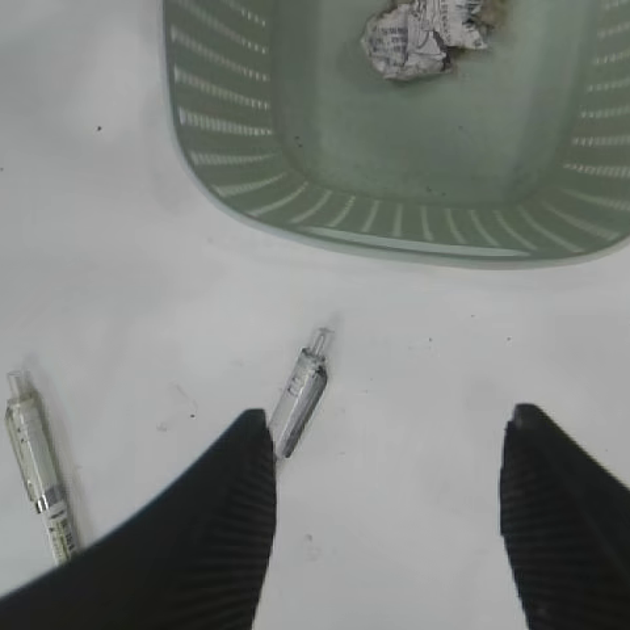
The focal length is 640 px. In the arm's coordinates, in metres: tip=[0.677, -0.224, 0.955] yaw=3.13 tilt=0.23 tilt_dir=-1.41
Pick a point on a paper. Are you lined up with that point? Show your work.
Paper: pixel (408, 40)
Where the gripper would land: (391, 274)
Gap right in the image ≈ 0.007 m
Gap up in the image ≈ 0.092 m
Image right, in the arm's axes = (cos(yaw), sin(yaw)) = (cos(3.13), sin(3.13)) = (-1.000, 0.012)
Image up, in the arm's axes = (-sin(yaw), cos(yaw)) = (-0.012, -1.000)
Move = gap right × image right + gap up × image up = 0.007 × (-1.000, 0.012) + 0.092 × (-0.012, -1.000) = (-0.008, -0.092) m
Goal = tip + move = (0.677, -0.224) + (-0.008, -0.092) = (0.669, -0.316) m
Distance to move = √((-0.008)² + (-0.092)²) = 0.092 m
Lined up (within 0.02 m)? 0.092 ≥ 0.02, so no
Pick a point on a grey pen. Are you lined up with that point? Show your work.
Grey pen: pixel (24, 414)
Where the gripper would land: (391, 274)
Gap right in the image ≈ -0.158 m
Gap up in the image ≈ -0.060 m
Image right, in the arm's axes = (cos(yaw), sin(yaw)) = (cos(3.13), sin(3.13)) = (-1.000, 0.012)
Image up, in the arm's axes = (-sin(yaw), cos(yaw)) = (-0.012, -1.000)
Move = gap right × image right + gap up × image up = -0.158 × (-1.000, 0.012) + (-0.060) × (-0.012, -1.000) = (0.159, 0.058) m
Goal = tip + move = (0.677, -0.224) + (0.159, 0.058) = (0.836, -0.166) m
Distance to move = √(0.159² + 0.058²) = 0.169 m
Lined up (within 0.02 m)? 0.169 ≥ 0.02, so no
